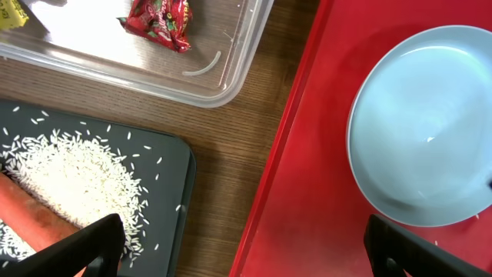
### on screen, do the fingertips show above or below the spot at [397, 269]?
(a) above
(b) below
a

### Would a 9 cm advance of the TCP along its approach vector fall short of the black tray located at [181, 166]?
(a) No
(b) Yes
b

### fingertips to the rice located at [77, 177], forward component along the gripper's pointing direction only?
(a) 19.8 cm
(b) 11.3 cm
b

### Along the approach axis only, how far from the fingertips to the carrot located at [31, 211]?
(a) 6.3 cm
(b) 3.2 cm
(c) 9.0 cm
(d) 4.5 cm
c

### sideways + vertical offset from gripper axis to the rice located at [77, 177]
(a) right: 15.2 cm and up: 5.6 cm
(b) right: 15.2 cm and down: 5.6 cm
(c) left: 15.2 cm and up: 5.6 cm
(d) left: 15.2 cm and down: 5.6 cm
d

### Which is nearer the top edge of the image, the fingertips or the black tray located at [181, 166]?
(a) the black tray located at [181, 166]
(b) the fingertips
a

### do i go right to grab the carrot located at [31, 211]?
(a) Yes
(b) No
b

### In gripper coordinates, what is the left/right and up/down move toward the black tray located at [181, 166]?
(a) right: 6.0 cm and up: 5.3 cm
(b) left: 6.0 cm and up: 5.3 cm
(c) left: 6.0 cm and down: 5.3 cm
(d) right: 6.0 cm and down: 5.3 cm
c

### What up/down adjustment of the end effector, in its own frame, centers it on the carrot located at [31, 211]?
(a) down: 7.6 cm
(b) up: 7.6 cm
a

